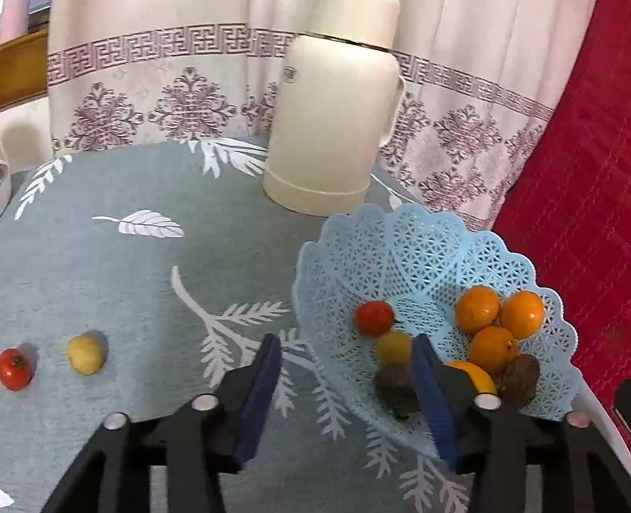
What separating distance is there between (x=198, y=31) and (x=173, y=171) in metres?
0.229

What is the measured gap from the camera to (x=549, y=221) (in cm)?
80.0

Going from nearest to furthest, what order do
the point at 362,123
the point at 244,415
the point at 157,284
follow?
the point at 244,415 → the point at 157,284 → the point at 362,123

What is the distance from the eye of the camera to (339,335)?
0.205 meters

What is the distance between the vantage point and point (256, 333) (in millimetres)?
209

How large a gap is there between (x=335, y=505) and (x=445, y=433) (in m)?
0.106

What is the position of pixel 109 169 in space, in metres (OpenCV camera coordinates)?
(-0.270, -0.113, 0.341)

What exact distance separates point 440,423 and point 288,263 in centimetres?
20.6

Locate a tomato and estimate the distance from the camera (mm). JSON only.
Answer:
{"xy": [373, 318], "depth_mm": 210}

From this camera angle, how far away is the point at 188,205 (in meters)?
0.309

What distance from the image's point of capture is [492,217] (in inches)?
36.39

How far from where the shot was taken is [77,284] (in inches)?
8.14

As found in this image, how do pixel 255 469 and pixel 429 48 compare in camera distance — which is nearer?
pixel 255 469

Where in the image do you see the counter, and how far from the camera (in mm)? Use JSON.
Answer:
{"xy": [140, 286], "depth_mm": 219}

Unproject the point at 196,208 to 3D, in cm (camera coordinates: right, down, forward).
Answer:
(-12.3, -5.0, 30.9)

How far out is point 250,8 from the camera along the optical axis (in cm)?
36.0

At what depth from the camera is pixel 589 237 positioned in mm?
672

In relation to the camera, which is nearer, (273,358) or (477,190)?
(273,358)

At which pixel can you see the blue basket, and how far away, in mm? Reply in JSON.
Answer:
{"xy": [425, 255], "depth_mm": 270}

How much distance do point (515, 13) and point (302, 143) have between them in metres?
0.660
